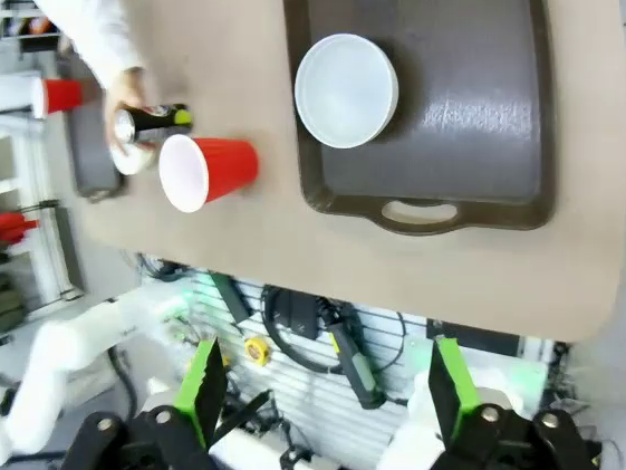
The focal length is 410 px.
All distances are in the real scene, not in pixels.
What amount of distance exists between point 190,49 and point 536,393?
0.755 meters

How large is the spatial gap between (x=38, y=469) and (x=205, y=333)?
4.451 metres

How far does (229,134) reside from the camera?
57.2cm

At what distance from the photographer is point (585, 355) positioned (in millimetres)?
1048

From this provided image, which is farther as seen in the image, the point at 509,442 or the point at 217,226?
the point at 217,226

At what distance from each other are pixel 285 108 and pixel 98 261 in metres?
3.473

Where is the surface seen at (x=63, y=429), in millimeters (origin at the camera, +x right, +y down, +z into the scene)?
(-2827, 2168, 3579)

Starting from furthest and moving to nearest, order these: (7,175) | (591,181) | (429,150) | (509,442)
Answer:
(7,175) > (429,150) > (591,181) > (509,442)

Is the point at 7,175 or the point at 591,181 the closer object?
the point at 591,181

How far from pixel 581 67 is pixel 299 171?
12.87 inches

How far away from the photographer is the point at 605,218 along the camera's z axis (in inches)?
12.15

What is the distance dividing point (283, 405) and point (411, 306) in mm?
590

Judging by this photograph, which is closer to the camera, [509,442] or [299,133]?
[509,442]

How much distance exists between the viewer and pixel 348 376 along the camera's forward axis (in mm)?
700

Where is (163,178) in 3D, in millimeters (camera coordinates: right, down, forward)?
(-204, -78, 524)

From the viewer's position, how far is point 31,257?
3466mm

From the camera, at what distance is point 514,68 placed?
0.322m

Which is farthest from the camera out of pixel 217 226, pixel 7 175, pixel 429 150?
pixel 7 175

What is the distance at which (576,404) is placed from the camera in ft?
3.573

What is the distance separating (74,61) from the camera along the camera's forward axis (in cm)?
81.4

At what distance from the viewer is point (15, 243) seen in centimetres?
328.1

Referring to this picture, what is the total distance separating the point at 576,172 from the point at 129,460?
388 mm

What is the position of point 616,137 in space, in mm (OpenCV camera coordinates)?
(271, -88, 284)
